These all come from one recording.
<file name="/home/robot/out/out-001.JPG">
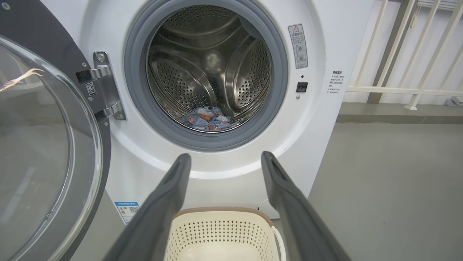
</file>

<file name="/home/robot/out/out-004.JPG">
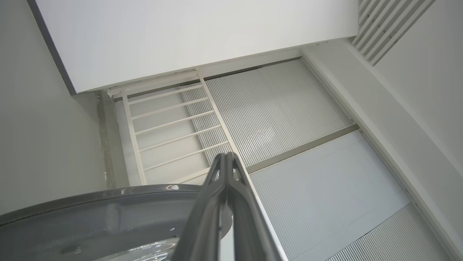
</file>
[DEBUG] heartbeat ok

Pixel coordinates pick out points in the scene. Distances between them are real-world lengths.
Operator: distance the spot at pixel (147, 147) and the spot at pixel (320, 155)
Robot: 1.292 m.
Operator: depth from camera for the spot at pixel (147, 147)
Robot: 1.300 m.
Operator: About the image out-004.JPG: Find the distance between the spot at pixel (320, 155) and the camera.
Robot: 1.319 m.
